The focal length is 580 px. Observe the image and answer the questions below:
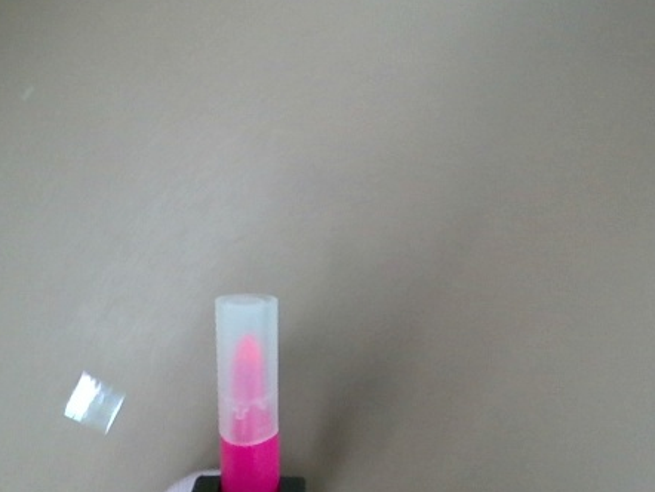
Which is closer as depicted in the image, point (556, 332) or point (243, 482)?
point (243, 482)

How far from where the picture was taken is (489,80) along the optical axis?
400 mm

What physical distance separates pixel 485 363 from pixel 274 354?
267 millimetres

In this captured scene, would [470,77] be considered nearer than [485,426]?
No

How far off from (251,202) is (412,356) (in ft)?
0.465

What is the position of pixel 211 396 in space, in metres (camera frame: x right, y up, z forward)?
(-0.071, -0.092, 0.342)

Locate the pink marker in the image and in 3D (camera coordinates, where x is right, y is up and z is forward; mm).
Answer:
(245,408), at (-20, -39, 135)

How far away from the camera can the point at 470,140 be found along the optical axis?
393 mm

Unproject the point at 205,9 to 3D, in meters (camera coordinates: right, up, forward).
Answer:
(-0.078, 0.149, 0.371)

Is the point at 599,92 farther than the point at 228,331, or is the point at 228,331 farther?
the point at 599,92

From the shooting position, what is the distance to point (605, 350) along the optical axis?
393 mm

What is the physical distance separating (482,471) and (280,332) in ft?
0.522

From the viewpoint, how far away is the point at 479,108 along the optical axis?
0.396 meters

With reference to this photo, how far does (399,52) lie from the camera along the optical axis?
39.1cm

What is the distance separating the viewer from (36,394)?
32.3 cm

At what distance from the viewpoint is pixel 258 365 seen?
0.444ft

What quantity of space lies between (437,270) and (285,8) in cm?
19.5

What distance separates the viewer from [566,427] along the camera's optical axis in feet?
1.250
